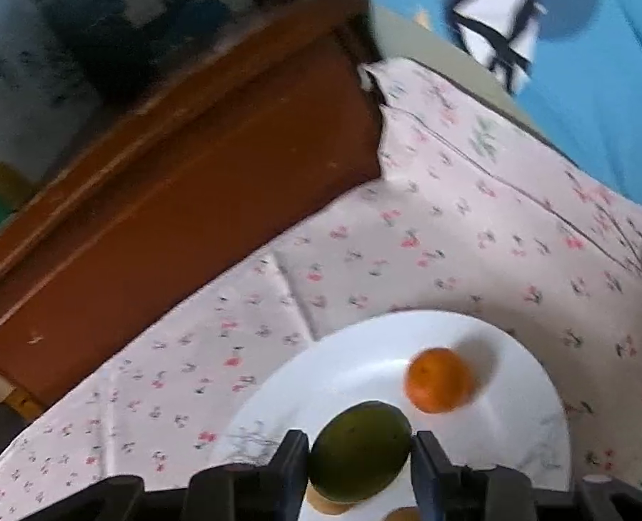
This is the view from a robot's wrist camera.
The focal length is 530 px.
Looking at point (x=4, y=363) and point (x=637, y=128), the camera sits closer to point (x=637, y=128).
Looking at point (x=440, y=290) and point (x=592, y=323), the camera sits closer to point (x=592, y=323).
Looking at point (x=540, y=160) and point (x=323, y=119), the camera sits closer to point (x=540, y=160).
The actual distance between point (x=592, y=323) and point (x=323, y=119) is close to two hundred sixty-seven millimetres.
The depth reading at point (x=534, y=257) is two hundred ninety millimetres.
